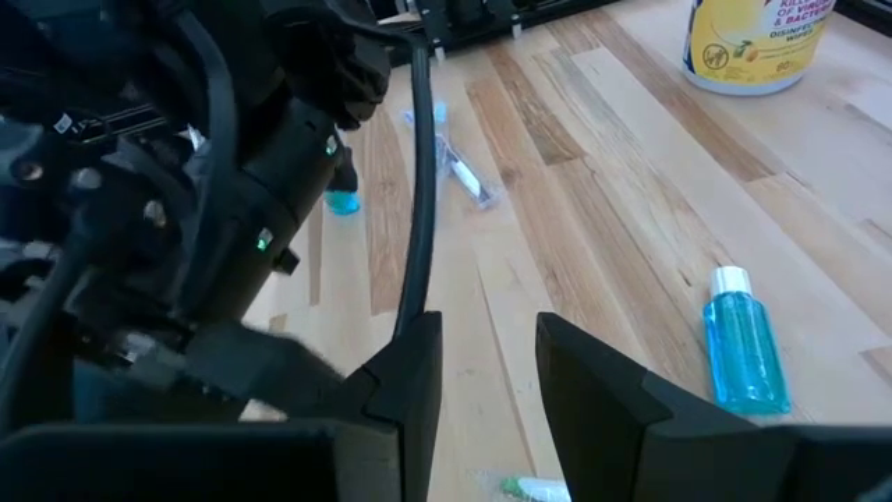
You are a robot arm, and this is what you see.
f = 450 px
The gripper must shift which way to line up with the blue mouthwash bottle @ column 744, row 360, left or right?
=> I'd say right.
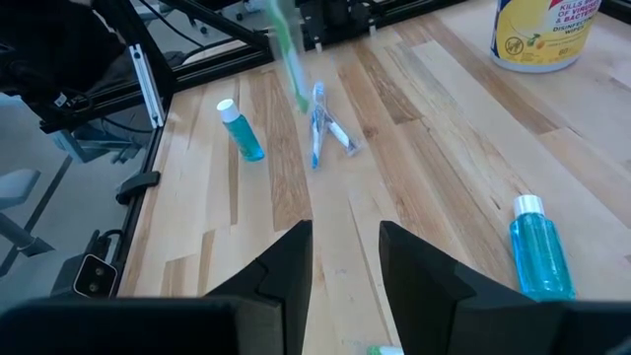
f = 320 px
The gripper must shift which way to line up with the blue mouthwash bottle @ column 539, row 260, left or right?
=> I'd say right.
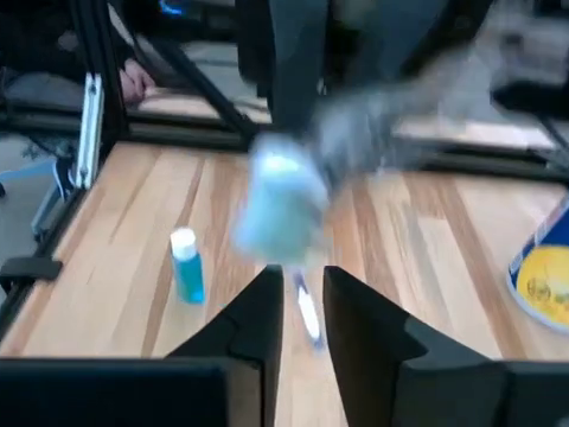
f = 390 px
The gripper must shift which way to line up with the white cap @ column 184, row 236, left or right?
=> I'd say left.
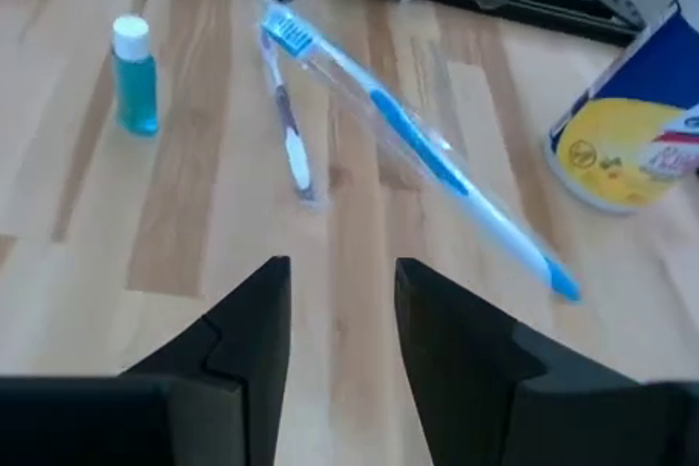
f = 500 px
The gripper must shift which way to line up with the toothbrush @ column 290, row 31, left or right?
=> I'd say left.
